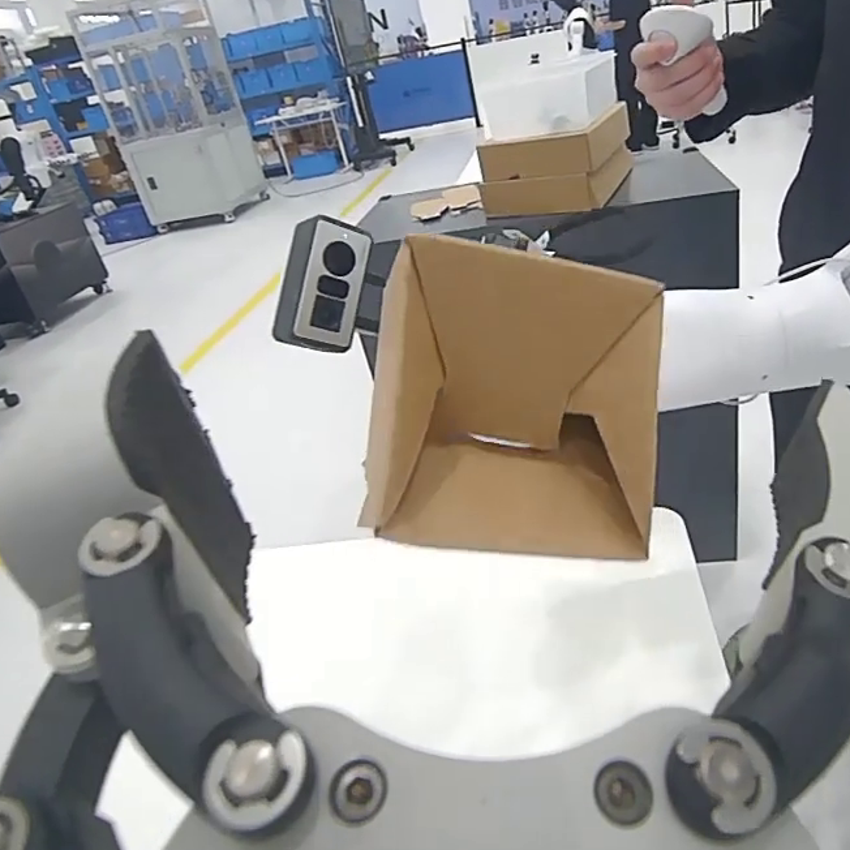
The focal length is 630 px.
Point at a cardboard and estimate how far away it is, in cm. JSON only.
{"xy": [516, 369], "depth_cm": 18.6}
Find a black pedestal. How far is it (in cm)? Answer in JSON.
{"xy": [668, 226], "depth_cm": 106.8}
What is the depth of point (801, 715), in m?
0.066
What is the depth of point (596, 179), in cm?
108.2
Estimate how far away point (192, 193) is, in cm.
518.8
